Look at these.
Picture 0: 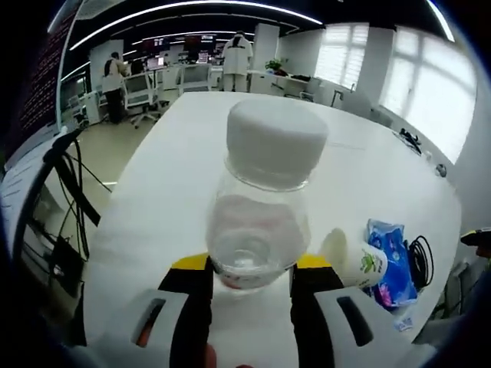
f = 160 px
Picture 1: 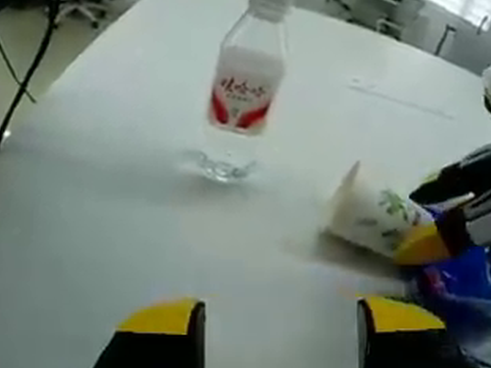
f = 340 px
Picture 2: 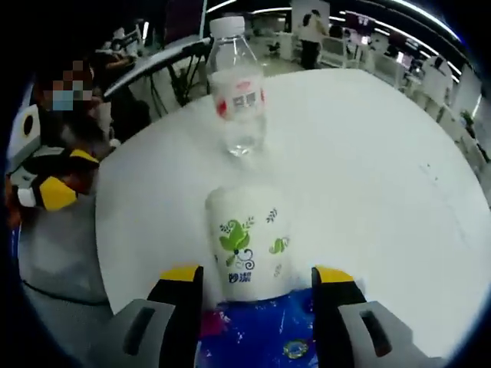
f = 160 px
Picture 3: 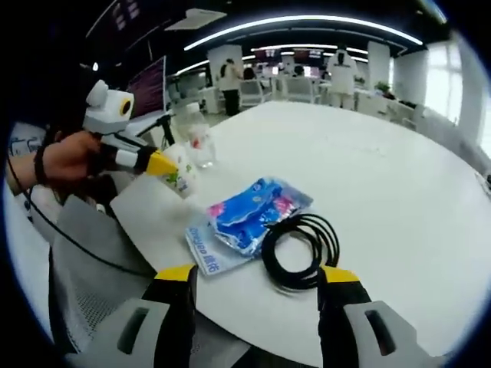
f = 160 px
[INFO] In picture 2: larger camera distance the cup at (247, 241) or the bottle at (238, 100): The bottle.
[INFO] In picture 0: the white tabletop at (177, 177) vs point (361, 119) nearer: The white tabletop at (177, 177).
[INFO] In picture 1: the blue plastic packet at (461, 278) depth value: 0.24 m.
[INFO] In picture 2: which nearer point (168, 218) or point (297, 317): Point (297, 317).
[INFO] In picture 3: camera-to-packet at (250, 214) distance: 0.25 m.
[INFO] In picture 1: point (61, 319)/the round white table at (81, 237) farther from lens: The round white table at (81, 237).
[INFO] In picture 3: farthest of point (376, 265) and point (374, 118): Point (374, 118).
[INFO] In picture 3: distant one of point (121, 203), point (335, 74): Point (335, 74).
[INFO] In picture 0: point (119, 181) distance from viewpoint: 0.24 m.
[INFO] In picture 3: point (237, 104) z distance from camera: 2.90 m.
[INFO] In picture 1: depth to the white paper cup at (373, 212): 0.25 m.
